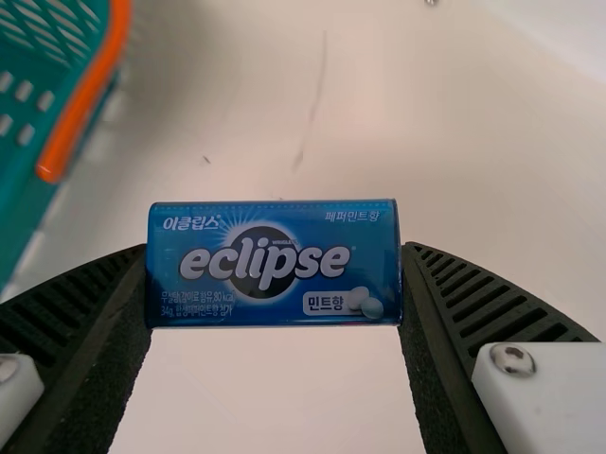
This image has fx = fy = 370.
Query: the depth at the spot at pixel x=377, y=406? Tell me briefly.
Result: 259 mm or so.
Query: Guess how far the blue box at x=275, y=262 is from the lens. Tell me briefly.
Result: About 105 mm.
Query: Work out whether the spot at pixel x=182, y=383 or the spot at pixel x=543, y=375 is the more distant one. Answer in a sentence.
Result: The spot at pixel x=182, y=383 is further.
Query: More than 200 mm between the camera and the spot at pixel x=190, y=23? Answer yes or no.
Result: yes
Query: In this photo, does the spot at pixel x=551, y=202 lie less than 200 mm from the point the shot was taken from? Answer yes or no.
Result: no
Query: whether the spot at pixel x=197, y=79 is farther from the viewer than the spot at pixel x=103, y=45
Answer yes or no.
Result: yes
